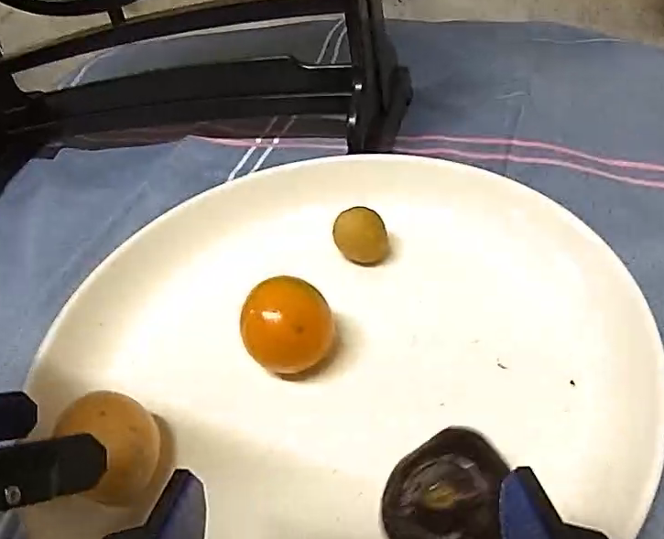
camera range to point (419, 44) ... 45 centimetres
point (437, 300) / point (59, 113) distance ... 35 centimetres
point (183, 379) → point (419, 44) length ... 34 centimetres
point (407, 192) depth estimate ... 28 centimetres
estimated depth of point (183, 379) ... 24 centimetres
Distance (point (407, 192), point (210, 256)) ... 10 centimetres
